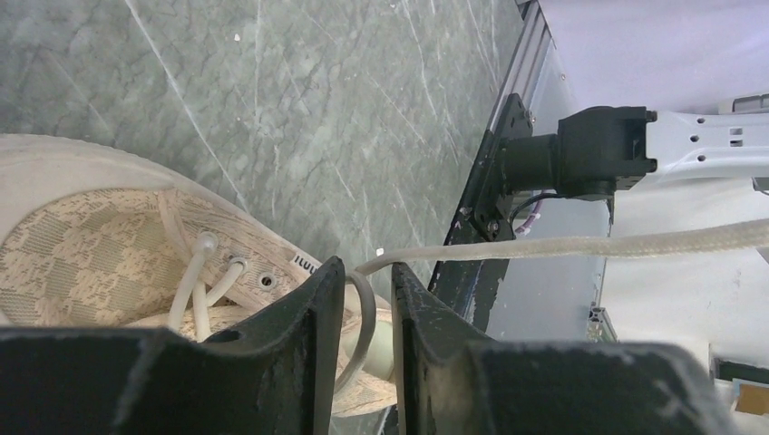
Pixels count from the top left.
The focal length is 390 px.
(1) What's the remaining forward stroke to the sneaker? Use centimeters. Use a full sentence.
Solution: Ignoring sideways offset, the sneaker is ahead of the fingertips along the gripper's pointing direction by 0.8 cm.
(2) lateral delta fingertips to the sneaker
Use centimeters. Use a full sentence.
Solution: In the left-right direction, the sneaker is displaced from the claw by 9.7 cm to the left.
